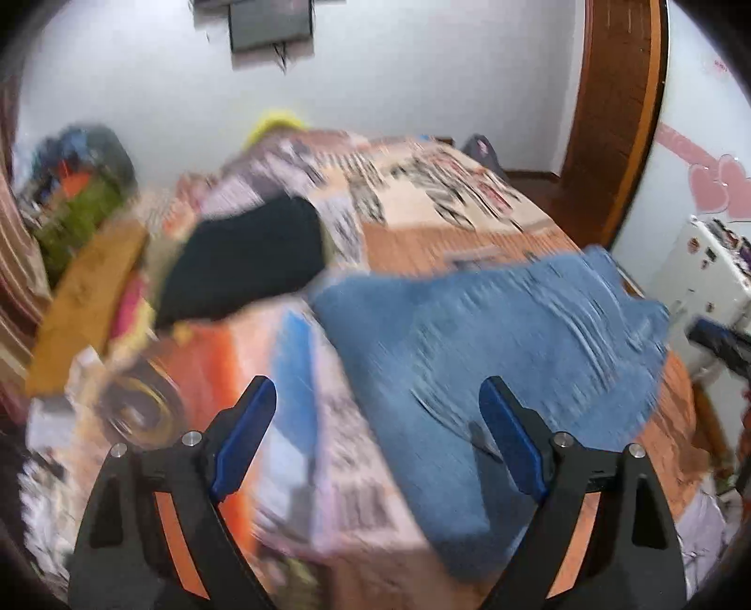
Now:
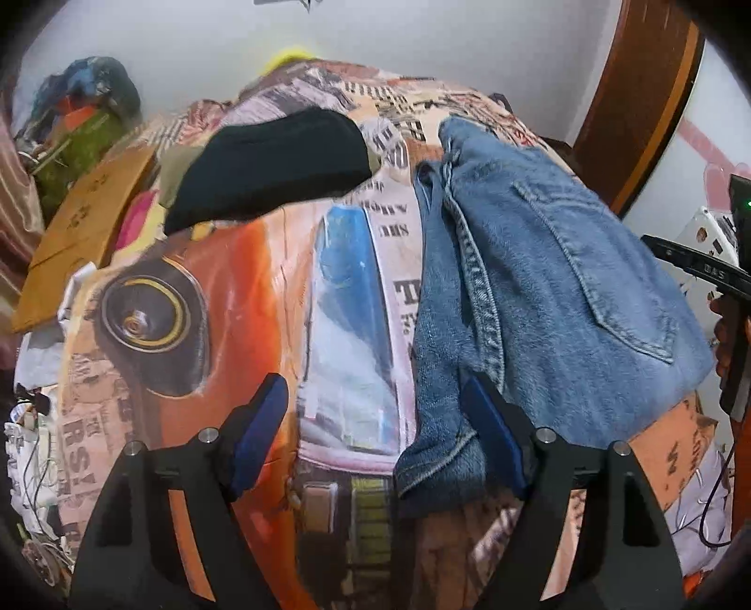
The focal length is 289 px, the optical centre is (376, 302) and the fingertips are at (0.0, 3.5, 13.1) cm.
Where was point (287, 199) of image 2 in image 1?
[254, 297]
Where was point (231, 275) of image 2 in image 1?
[205, 383]
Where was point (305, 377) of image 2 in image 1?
[260, 479]
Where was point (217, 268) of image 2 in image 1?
[193, 375]
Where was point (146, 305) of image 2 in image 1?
[138, 405]
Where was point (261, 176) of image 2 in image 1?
[230, 281]
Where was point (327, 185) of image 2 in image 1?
[288, 283]
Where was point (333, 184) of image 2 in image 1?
[293, 285]
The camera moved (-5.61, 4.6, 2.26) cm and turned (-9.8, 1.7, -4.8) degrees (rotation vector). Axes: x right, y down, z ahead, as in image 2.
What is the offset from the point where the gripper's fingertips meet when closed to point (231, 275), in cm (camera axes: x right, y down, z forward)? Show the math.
In image 1: (205, 383)
Lens distortion: too large to triangulate
Estimated depth ≈ 22.4 cm
Right of the camera ≈ -12.4 cm
Down from the camera ≈ -2.4 cm
From the fingertips = (right, down, depth) - fingertips = (-12.4, -2.4, 22.4) - (0.0, 3.5, 13.1) = (-12.4, -5.9, 9.3) cm
If I closed now, would that point be between the fingertips? no
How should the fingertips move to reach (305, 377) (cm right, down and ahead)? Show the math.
In image 1: (260, 479)
Lens distortion: too large to triangulate
Estimated depth ≈ 15.7 cm
Right of the camera ≈ -4.0 cm
Down from the camera ≈ 4.3 cm
From the fingertips = (right, down, depth) - fingertips = (-4.0, 4.3, 15.7) - (0.0, 3.5, 13.1) = (-4.0, 0.8, 2.6) cm
If I closed now, would that point be between the fingertips? no
